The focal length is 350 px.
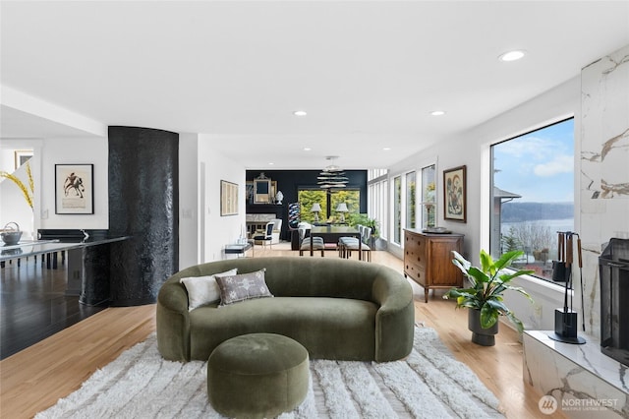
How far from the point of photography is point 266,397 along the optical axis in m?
2.11

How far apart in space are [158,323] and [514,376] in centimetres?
289

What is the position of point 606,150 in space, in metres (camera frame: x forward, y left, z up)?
(2.53, -2.08, 0.42)

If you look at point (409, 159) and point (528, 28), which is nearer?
point (528, 28)

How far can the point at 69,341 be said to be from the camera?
3471 millimetres

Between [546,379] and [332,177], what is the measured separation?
983 cm

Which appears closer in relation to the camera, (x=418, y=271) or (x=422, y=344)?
(x=422, y=344)

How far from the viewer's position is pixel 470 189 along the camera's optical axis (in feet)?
16.0

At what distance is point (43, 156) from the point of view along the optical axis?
4.78 metres

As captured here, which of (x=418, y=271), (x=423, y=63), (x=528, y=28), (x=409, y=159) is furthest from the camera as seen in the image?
(x=409, y=159)

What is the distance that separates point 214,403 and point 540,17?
115 inches

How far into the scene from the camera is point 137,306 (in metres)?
4.67

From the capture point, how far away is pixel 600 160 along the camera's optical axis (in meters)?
2.58

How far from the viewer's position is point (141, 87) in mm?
3119

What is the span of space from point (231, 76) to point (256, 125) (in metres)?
1.75

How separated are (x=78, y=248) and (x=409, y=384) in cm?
377

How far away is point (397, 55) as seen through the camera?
2.46 m

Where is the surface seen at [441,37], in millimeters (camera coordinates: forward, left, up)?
(2201, -790, 1065)

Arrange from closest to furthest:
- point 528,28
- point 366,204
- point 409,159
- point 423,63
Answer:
point 528,28, point 423,63, point 409,159, point 366,204

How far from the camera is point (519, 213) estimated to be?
3.96 m

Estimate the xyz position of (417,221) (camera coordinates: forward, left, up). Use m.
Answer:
(7.55, -2.19, -0.26)

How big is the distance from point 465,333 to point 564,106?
2.32 m
